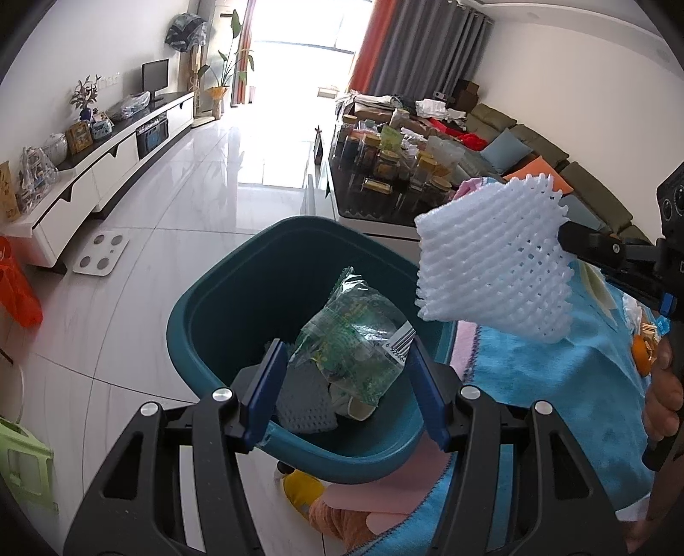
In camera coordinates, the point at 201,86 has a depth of 197 cm.
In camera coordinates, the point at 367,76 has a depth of 270 cm.
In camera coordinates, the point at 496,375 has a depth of 13 cm.
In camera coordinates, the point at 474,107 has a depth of 256 cm.
